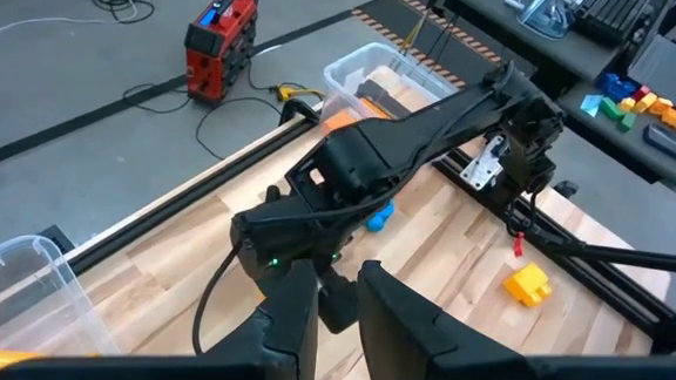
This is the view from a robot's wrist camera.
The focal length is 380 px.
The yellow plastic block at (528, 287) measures 6.8 centimetres across.
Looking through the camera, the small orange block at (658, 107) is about 93.5 centimetres away.
